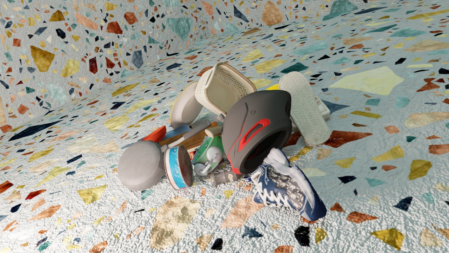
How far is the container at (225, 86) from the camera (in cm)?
128.5
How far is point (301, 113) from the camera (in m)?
0.999
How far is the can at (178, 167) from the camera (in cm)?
96.4
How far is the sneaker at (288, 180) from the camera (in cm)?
77.4
